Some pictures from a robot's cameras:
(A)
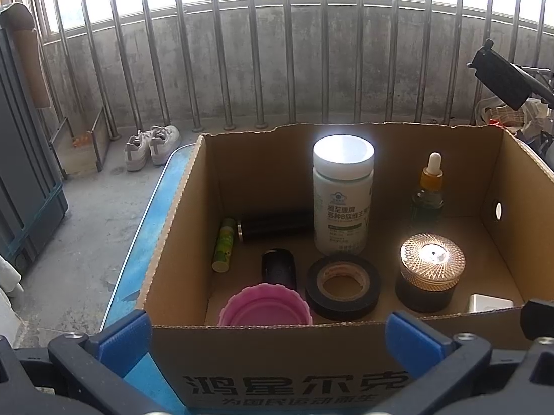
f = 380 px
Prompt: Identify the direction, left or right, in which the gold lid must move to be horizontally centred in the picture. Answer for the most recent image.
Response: left

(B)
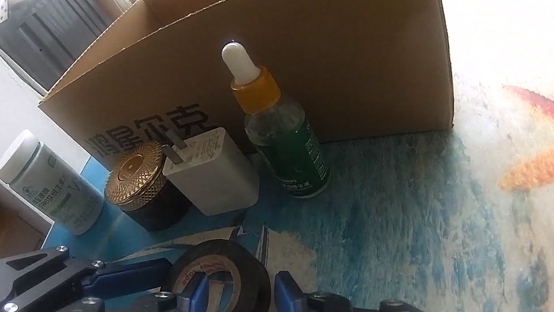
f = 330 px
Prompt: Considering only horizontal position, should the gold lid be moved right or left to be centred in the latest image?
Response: right

